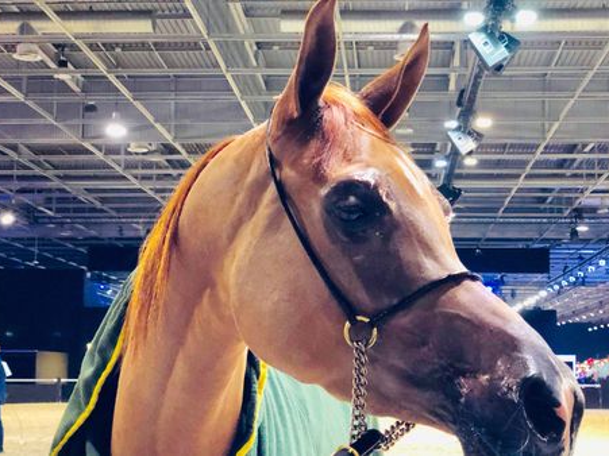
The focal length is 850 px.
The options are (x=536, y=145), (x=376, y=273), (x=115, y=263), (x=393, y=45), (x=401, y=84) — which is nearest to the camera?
(x=376, y=273)

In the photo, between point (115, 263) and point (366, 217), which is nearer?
point (366, 217)

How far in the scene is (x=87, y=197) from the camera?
17.8 metres

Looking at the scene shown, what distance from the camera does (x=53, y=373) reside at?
946 inches

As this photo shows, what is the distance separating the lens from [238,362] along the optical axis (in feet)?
4.80

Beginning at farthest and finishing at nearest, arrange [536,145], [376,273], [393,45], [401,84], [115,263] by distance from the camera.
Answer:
[115,263]
[536,145]
[393,45]
[401,84]
[376,273]

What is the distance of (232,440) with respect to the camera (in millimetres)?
1523

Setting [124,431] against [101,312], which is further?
[101,312]

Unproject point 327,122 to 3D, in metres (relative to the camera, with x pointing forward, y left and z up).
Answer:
(1.26, -0.03, 0.16)

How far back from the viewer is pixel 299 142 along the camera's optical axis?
127 cm

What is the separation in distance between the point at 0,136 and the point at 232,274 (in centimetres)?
1263

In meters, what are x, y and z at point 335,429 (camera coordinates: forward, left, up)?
(2.31, -0.08, -0.55)

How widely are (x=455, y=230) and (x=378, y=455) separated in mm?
18967

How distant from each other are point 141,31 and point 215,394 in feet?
25.8

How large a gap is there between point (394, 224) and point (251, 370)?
1.94 feet

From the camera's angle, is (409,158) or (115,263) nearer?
(409,158)

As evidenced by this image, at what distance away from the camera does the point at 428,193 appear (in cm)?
123

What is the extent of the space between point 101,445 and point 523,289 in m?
34.8

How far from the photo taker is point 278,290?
1216mm

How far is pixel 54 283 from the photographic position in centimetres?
2335

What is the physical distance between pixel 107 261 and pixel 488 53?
13429 mm

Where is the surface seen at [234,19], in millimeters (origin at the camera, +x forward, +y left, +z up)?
(8937, 740, 2198)

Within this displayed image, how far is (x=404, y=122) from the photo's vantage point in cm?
1187
